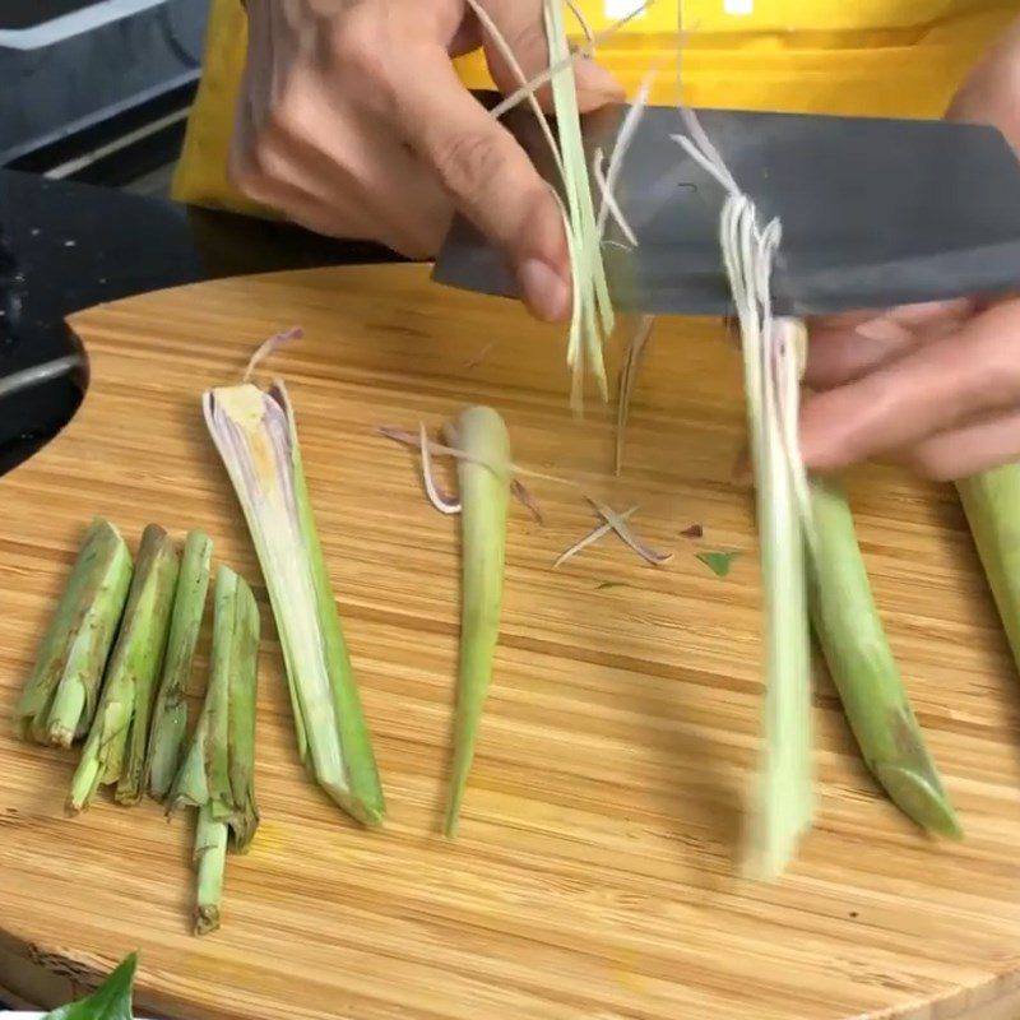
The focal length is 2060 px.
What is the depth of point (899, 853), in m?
0.483
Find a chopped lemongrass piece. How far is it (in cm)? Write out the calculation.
Pixel: (298, 592)
Opposite edges: (241, 385), (364, 821)
Span in the image = sqrt((364 - 241)^2 + (821 - 385)^2) = 453 px
Physical span ≈ 12.0 cm
Distance = focal length * physical span / span in the image = 2060 * 12.0 / 453 = 54.6 cm
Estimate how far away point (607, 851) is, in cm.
48.5
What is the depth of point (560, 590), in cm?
55.9
